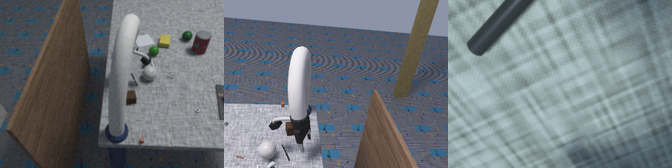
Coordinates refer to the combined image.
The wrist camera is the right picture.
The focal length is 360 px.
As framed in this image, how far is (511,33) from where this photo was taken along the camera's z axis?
0.139m

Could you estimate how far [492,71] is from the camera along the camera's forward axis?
0.483 ft

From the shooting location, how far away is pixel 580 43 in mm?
143

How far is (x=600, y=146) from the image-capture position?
0.572 feet

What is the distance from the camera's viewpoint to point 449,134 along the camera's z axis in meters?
0.164

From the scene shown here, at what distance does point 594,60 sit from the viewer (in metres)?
0.148

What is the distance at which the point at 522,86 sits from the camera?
0.499 feet

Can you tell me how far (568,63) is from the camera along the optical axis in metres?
0.148
